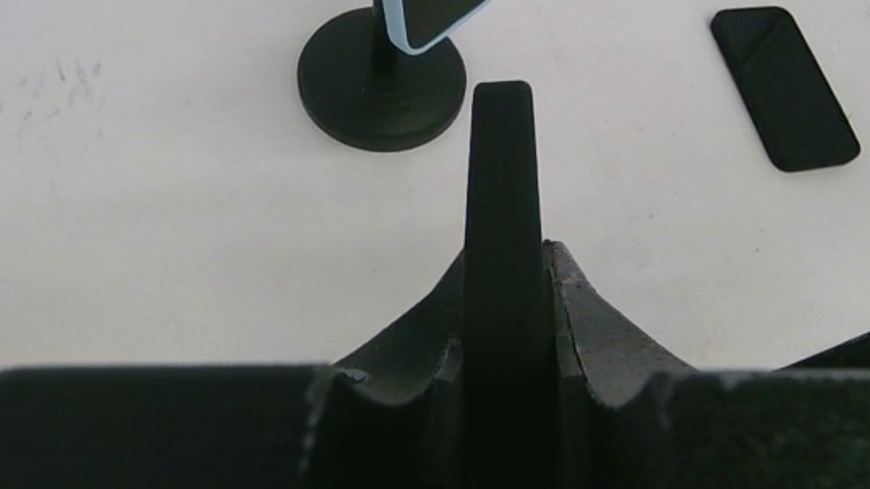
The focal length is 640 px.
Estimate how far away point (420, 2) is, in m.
0.288
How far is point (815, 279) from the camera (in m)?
0.431
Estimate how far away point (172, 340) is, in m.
0.335
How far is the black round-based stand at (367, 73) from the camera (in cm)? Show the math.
True size: about 11.0 cm
Edge pixels: (310, 38), (449, 124)
Apparent size = sqrt((449 - 310)^2 + (124 - 38)^2) = 163 px
Depth = focal length * true size / apparent size = 640 * 11.0 / 163 = 43.2 cm
